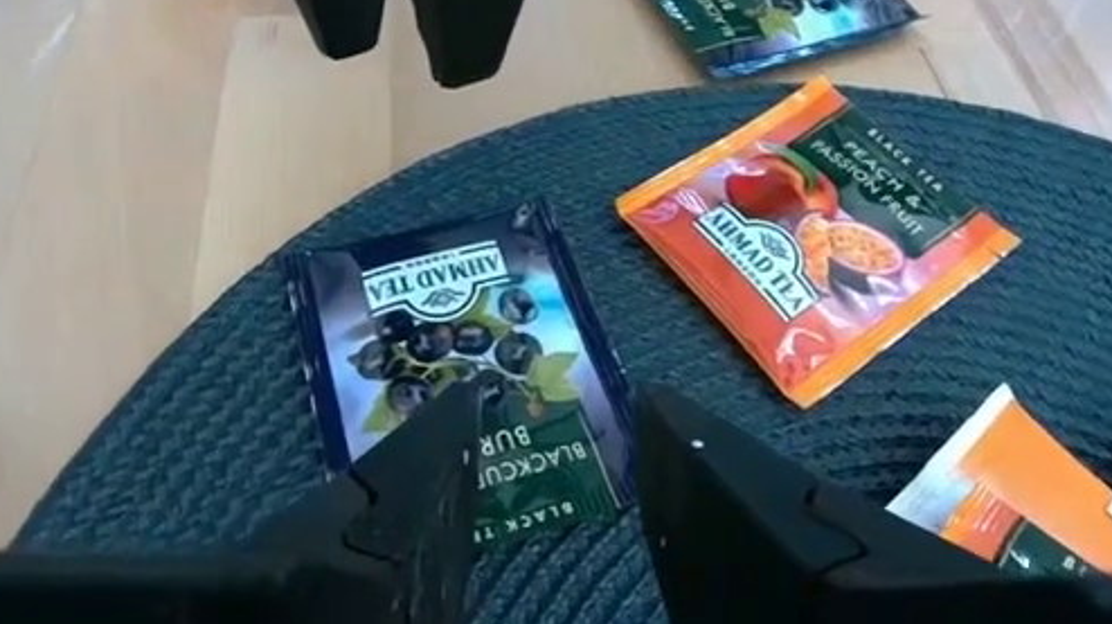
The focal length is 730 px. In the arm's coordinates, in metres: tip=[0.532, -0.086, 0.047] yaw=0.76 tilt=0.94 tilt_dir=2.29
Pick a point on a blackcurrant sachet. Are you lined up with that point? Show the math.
Blackcurrant sachet: at (453, 339)
Going straight down, the gripper lands at: (518, 502)
Offset right in the image ≈ -0.014 m
Offset up in the image ≈ 0.034 m
Image right, in the arm's axes = (cos(yaw), sin(yaw)) = (cos(0.76), sin(0.76)) = (0.725, 0.689)
Image up, in the arm's axes = (-sin(yaw), cos(yaw)) = (-0.689, 0.725)
Move = offset right × image right + offset up × image up = -0.014 × (0.725, 0.689) + 0.034 × (-0.689, 0.725) = (-0.034, 0.015) m
Goal = tip + move = (0.532, -0.086) + (-0.034, 0.015) = (0.498, -0.071) m
Length of the move = √((-0.034)² + 0.015²) = 0.037 m
Lined up (within 0.02 m)? 0.037 ≥ 0.02, so no
